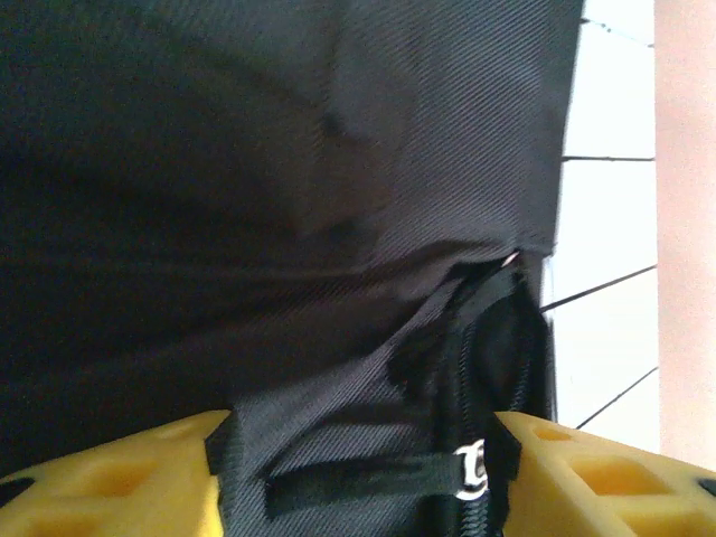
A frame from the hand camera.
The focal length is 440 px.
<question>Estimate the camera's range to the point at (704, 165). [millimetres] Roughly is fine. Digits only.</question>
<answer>443</answer>
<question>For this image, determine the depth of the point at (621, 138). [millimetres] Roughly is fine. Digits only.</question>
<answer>362</answer>
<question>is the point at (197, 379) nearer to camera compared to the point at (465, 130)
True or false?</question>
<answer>True.</answer>
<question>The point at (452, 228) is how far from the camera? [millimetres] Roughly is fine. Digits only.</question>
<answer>114</answer>
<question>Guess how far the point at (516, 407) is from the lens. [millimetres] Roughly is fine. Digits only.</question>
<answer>124</answer>
